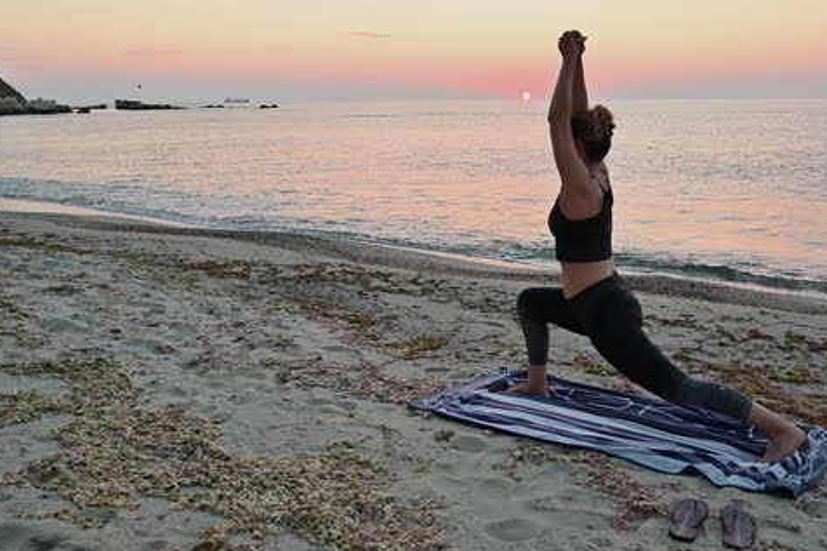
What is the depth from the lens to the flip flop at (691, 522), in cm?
373.6
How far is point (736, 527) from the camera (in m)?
3.654
